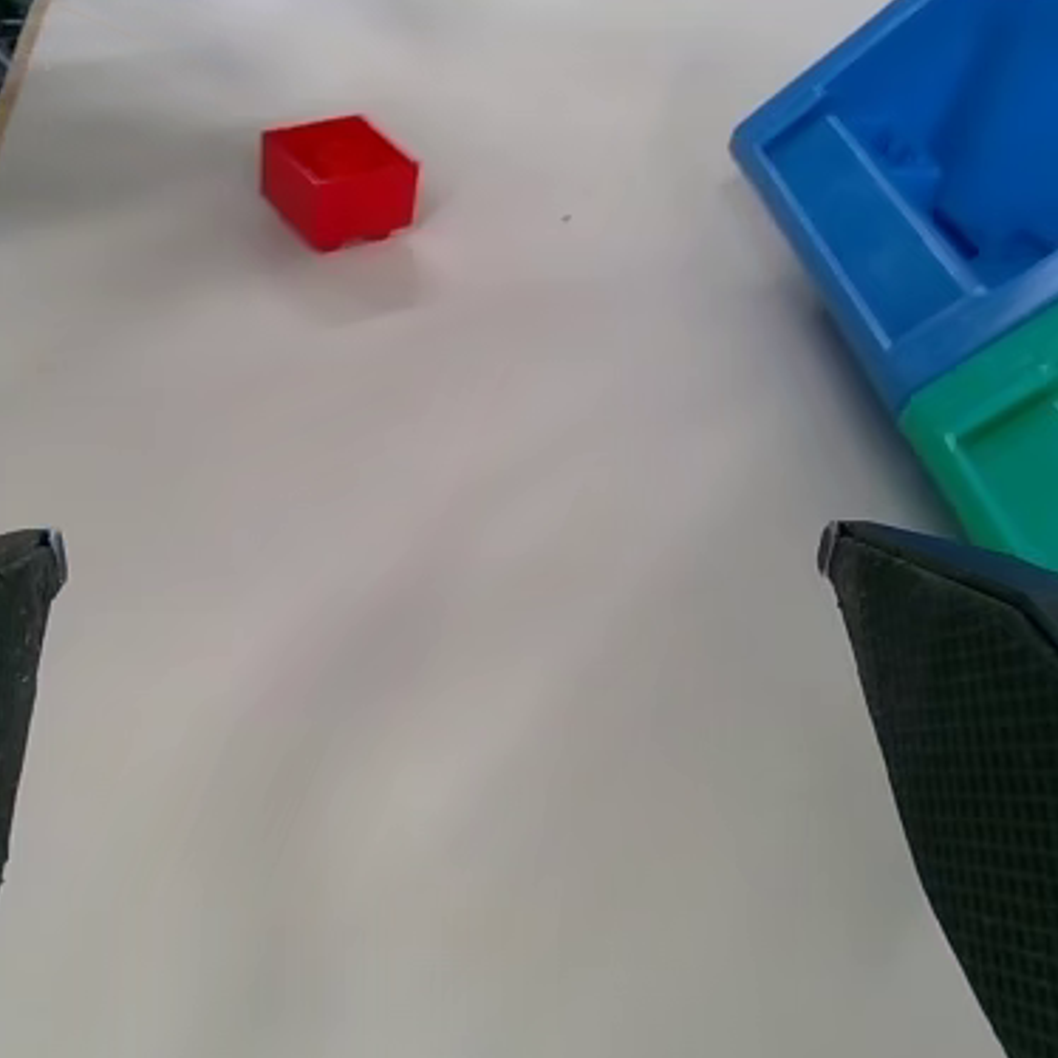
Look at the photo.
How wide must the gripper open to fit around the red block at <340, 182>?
A gripper closing on the red block at <340, 182> needs an opening of about 4.2 centimetres.
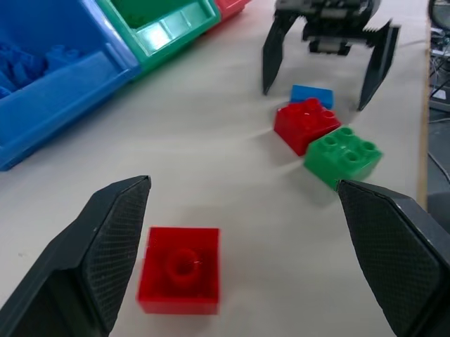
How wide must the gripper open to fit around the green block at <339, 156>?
A gripper closing on the green block at <339, 156> needs an opening of about 3.7 centimetres.
